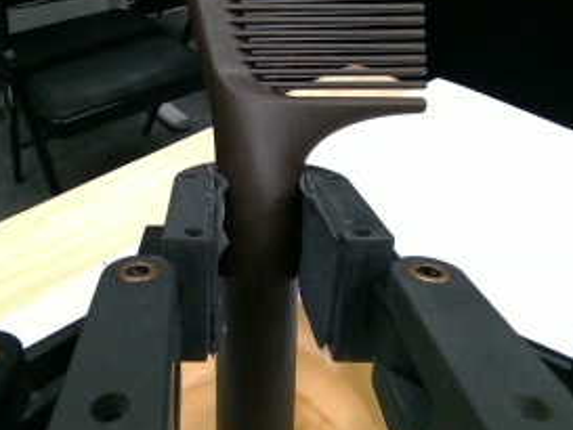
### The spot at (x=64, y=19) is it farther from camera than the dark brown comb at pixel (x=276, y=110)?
Yes

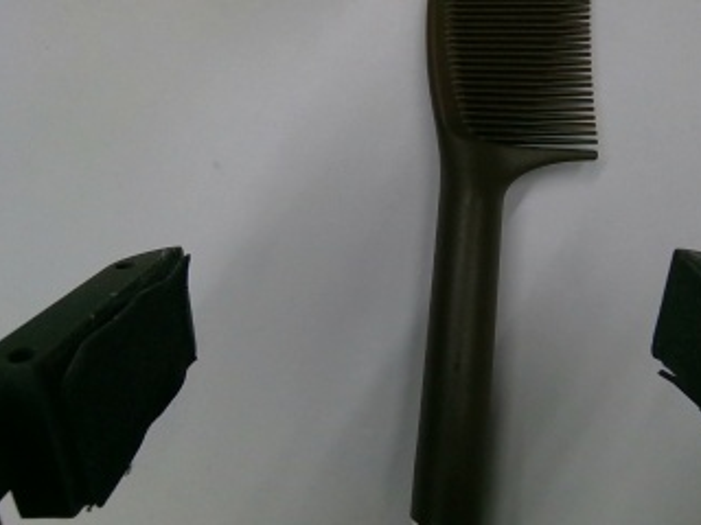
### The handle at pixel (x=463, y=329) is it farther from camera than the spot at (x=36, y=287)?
No

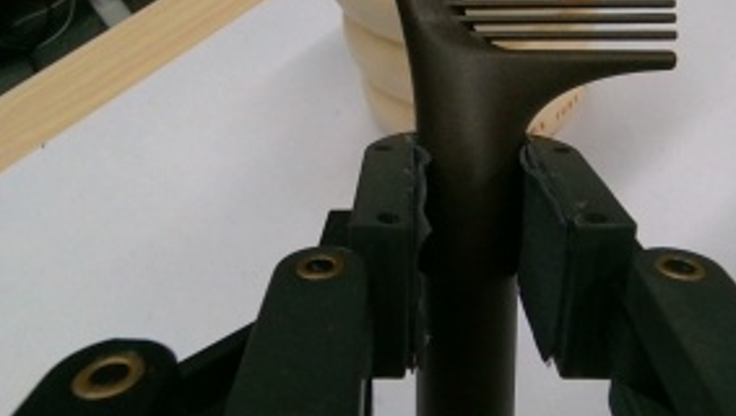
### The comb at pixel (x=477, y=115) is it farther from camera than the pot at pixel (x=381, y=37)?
No

